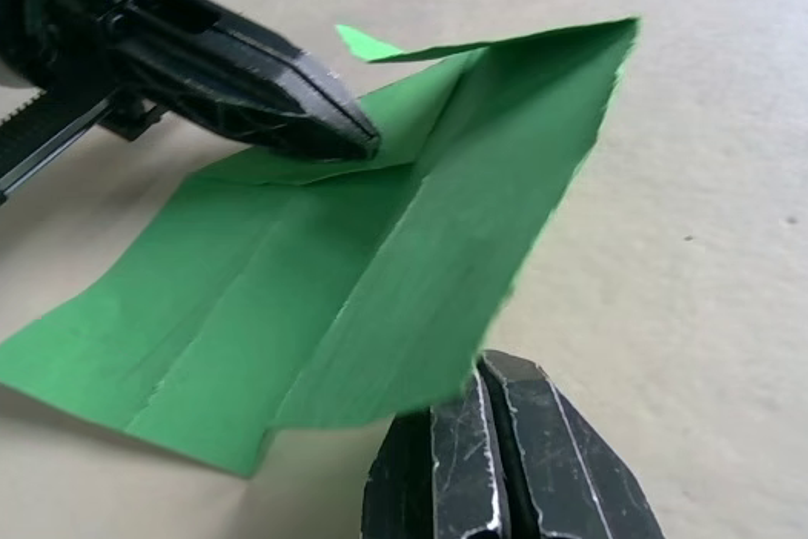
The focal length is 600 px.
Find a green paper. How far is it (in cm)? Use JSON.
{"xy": [278, 301], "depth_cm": 13.9}
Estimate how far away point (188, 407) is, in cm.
12.6
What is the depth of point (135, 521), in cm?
11.5
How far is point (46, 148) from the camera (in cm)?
15.0
